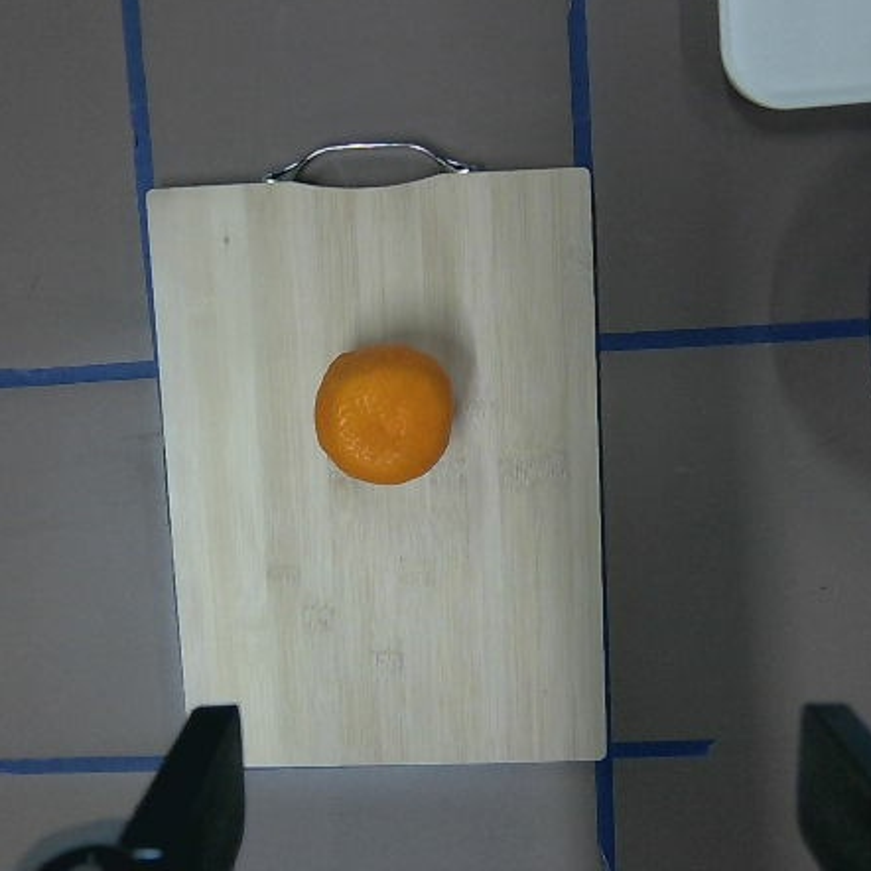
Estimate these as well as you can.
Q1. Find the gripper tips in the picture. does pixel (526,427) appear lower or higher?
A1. Higher.

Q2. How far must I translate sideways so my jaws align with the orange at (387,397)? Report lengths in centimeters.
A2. 4 centimeters to the left.

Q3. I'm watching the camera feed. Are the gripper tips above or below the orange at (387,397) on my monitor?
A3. Below.

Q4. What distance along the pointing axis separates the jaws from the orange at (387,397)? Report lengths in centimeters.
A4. Approx. 28 centimeters.

